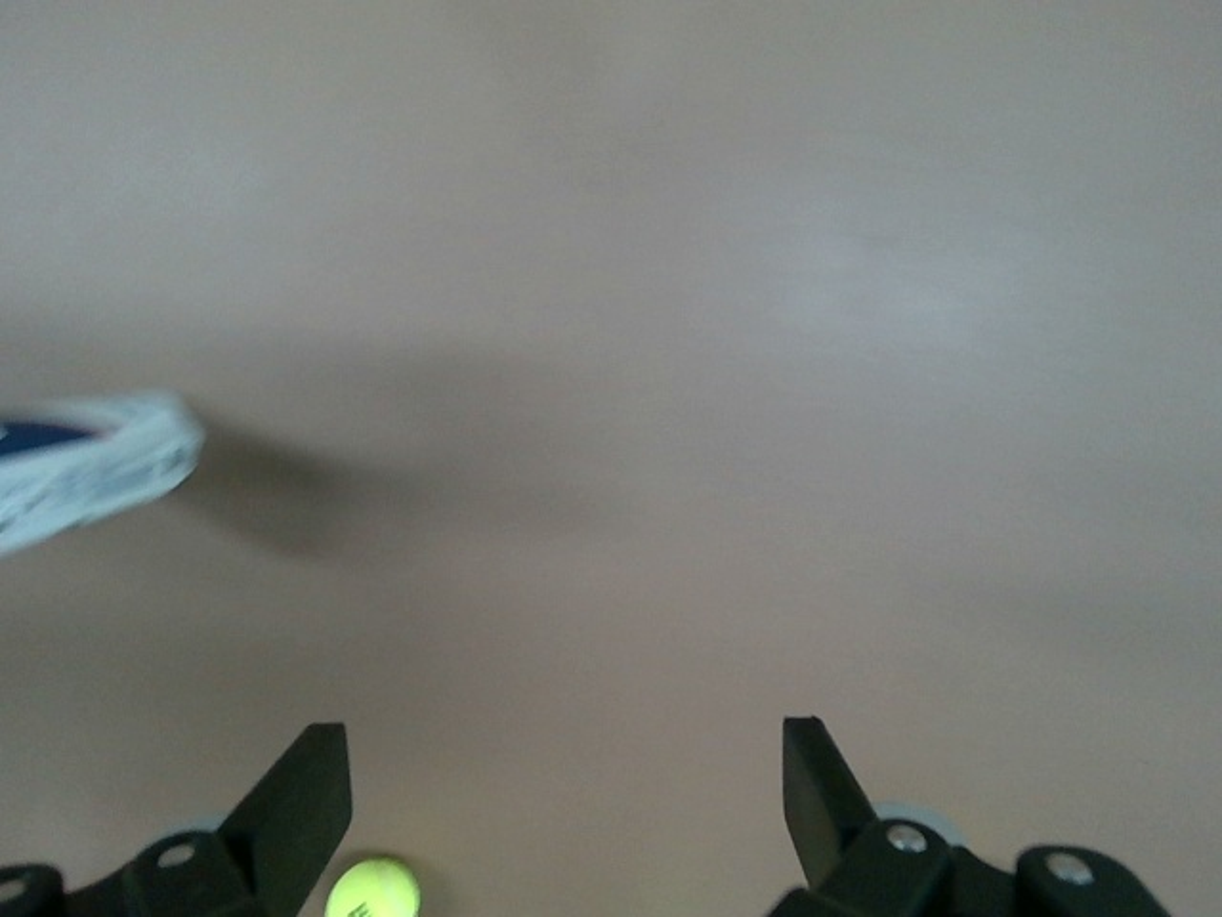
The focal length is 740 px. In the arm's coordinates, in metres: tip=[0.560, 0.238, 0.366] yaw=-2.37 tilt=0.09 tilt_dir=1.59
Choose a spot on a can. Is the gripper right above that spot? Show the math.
Can: pixel (86, 465)
Where the gripper would land: (626, 450)
Gap right in the picture ≈ -0.274 m
Gap up in the picture ≈ 0.022 m, ignoring height (the point only appears below the landing spot because of the viewpoint)
Picture right, in the arm's axes = (cos(yaw), sin(yaw)) = (cos(-2.37), sin(-2.37)) = (-0.717, -0.697)
Picture up, in the arm's axes = (-sin(yaw), cos(yaw)) = (0.697, -0.717)
Move = gap right · picture right + gap up · picture up = -0.274 · (-0.717, -0.697) + 0.022 · (0.697, -0.717) = (0.212, 0.175) m
Target = tip + move = (0.560, 0.238) + (0.212, 0.175) = (0.772, 0.413) m
Length of the move = √(0.212² + 0.175²) = 0.275 m
Lined up (within 0.02 m)? 0.275 ≥ 0.02, so no
